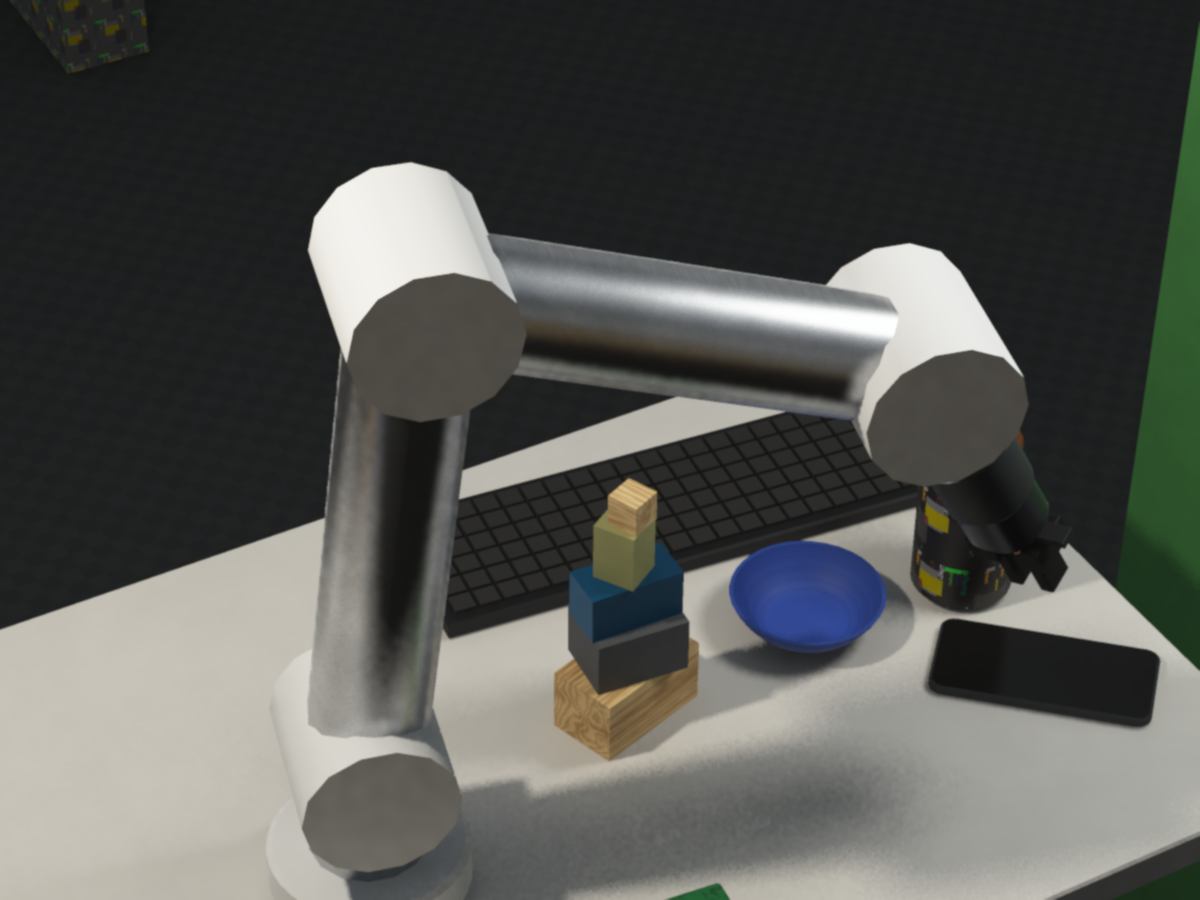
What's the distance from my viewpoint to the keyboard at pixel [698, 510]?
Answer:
Approx. 2.37 m
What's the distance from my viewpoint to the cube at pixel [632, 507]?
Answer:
Approx. 2.09 m
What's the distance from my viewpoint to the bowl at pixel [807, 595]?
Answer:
Approx. 2.31 m
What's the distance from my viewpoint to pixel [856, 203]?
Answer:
Approx. 4.22 m
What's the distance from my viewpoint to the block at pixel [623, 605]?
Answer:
Approx. 2.14 m
